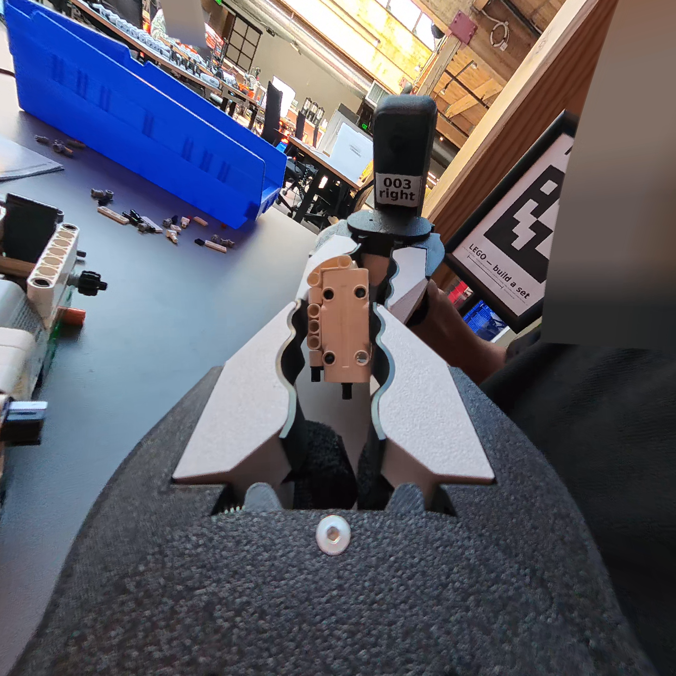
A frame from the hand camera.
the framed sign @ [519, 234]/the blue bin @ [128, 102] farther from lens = the framed sign
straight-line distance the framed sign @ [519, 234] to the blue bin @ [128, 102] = 63.4 cm
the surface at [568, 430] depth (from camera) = 19.3 cm
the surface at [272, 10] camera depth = 497.2 cm
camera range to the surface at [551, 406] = 21.4 cm
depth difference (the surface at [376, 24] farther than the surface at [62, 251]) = 480.3 cm
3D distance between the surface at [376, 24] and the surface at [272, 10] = 184.5 cm
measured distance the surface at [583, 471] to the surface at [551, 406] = 5.5 cm
